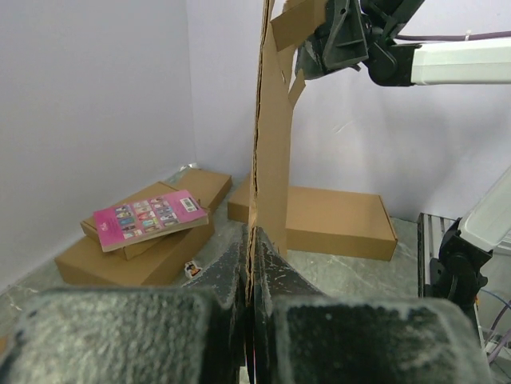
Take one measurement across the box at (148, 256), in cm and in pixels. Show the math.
Real size ≈ 26.6 cm
Opposite edges: (59, 271), (199, 249)
Size in pixels = √((199 - 59)² + (271 - 249)²) = 142 px
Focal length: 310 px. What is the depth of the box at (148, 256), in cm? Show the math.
Depth = focal length × real size / size in pixels = 310 × 26.6 / 142 = 58.1 cm
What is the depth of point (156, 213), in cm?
62.8
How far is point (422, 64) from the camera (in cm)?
44.4
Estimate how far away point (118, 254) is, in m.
0.57
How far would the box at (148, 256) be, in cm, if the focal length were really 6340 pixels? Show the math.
Depth = focal length × real size / size in pixels = 6340 × 26.6 / 142 = 1187.6 cm
